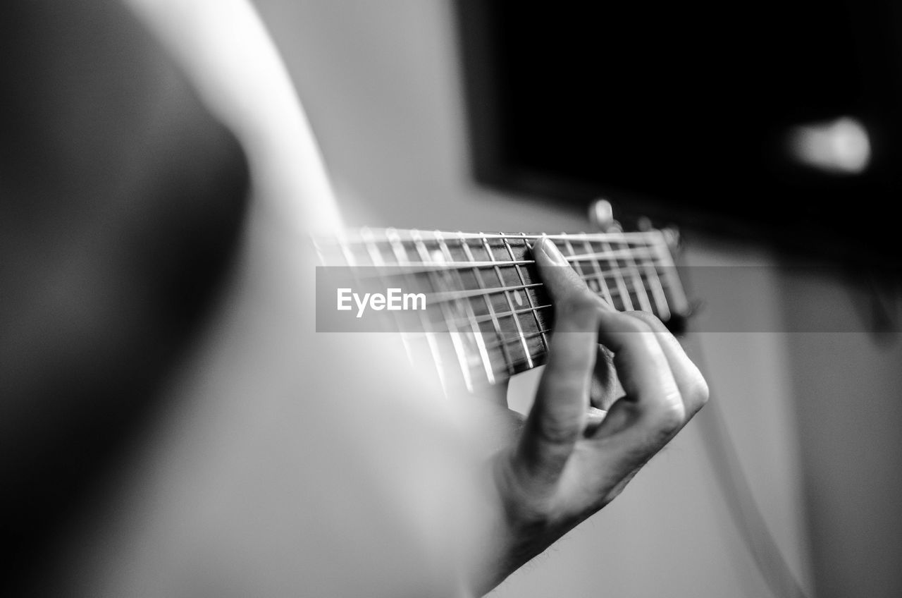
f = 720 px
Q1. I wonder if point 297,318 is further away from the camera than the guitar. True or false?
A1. False.

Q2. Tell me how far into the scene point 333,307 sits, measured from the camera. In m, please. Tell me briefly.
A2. Maybe 0.251 m.

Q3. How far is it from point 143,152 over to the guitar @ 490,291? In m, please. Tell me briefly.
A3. About 0.143 m, straight-line.

